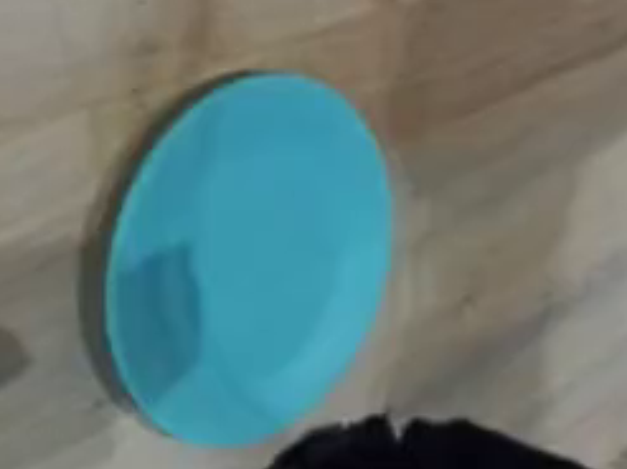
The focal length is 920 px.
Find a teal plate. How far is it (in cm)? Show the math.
Position in the image: (247, 259)
Opposite edges: (143, 420), (338, 94)
Size in pixels = sqrt((338 - 143)^2 + (420 - 94)^2) = 380 px
Actual size ≈ 11.5 cm
Depth = focal length * actual size / size in pixels = 920 * 11.5 / 380 = 27.8 cm
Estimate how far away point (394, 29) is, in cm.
30.0
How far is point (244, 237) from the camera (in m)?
0.281
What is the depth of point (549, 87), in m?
0.362
